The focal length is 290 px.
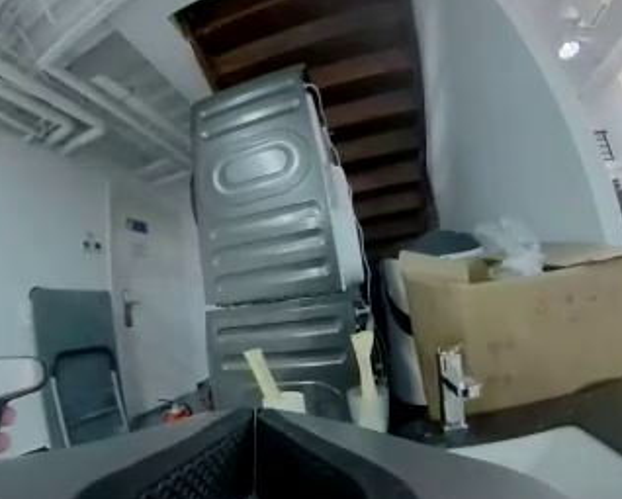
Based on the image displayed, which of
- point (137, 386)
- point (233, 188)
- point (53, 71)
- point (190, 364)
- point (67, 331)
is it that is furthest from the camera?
point (190, 364)

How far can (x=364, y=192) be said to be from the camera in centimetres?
232.5

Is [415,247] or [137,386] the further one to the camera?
[137,386]

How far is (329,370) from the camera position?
0.84 meters

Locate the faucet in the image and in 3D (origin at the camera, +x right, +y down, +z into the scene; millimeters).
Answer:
(448, 392), at (257, 256, 494)

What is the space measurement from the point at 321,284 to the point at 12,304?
1.83 meters

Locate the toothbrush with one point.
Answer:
(257, 370)

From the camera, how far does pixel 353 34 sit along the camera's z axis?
4.891ft

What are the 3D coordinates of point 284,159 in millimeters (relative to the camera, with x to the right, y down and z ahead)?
(-84, -302, 964)

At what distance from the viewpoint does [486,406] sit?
1.776ft

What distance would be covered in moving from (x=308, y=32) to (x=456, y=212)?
1.48 m

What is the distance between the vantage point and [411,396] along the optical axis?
4.263 ft

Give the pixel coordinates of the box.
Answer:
[554, 316]

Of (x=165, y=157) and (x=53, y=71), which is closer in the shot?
(x=53, y=71)

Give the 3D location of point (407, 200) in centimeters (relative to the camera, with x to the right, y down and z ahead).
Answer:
(81.0, -40.6, 244.0)

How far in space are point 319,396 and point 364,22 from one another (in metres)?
1.85

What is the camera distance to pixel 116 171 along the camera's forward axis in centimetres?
227.7

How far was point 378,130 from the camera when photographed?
202.9 centimetres

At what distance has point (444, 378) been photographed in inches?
19.78

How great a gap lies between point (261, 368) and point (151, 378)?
224.6 cm
